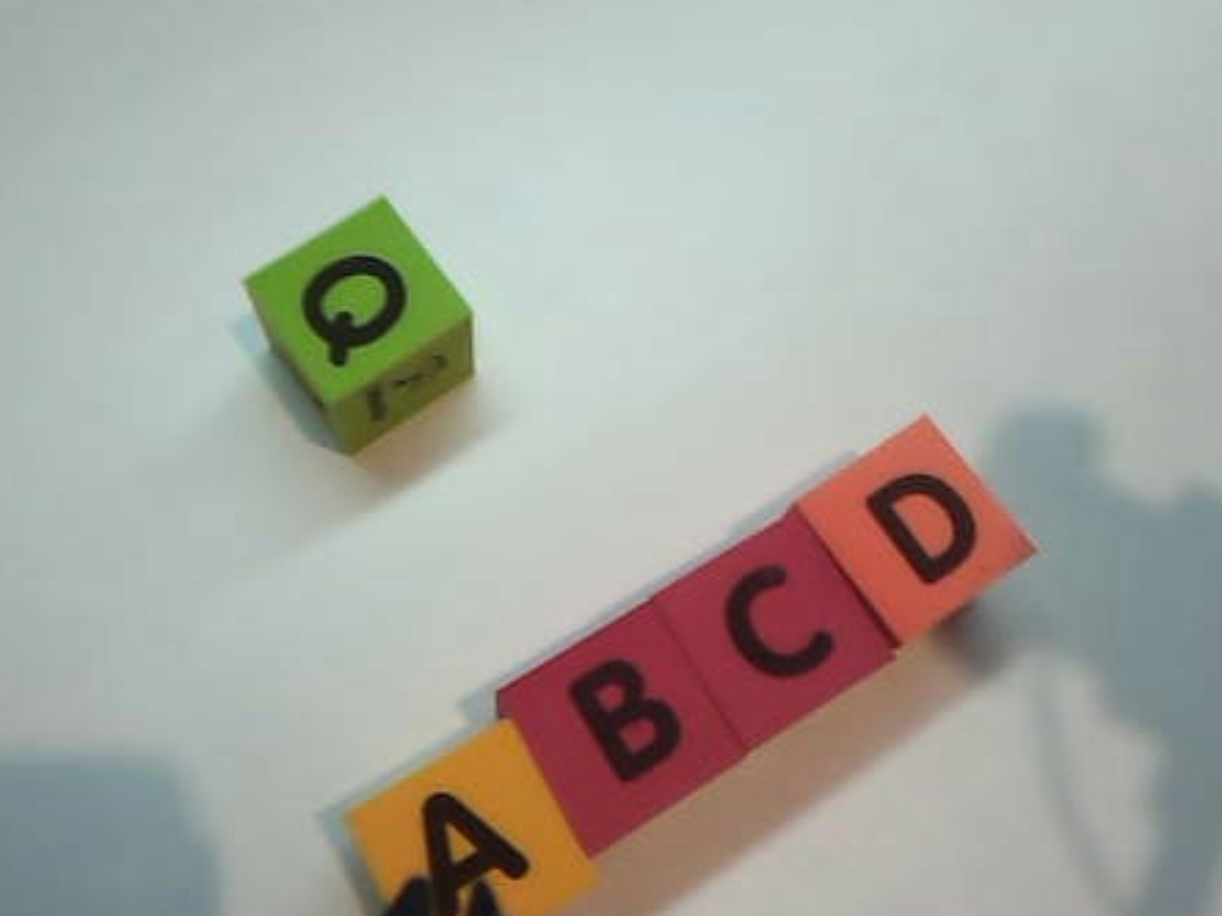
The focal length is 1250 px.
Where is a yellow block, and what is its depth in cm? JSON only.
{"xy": [473, 818], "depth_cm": 33.0}
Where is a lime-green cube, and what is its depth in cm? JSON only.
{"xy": [357, 307], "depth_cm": 37.9}
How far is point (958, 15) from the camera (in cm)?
48.4
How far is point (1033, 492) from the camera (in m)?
0.42
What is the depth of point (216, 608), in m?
0.40
